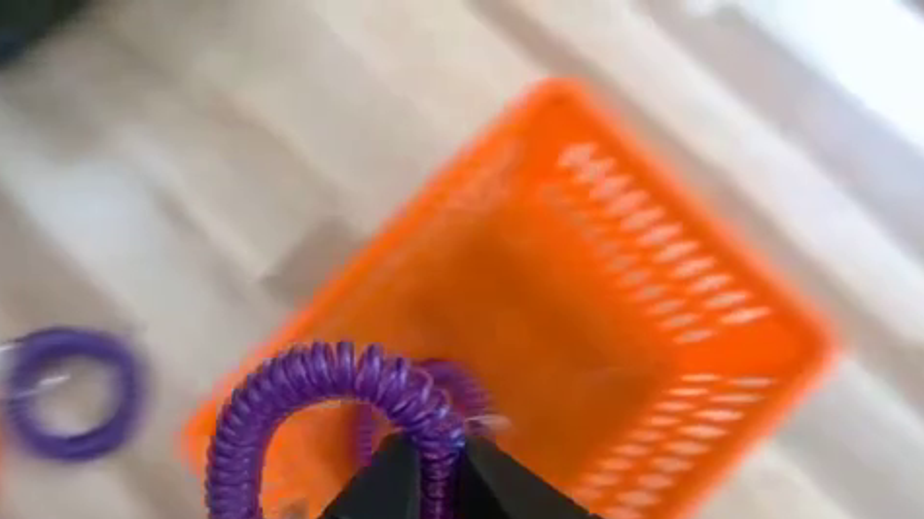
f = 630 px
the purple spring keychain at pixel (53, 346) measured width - 5.4 centimetres
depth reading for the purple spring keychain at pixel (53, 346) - 23.4 centimetres
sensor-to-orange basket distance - 23.2 centimetres
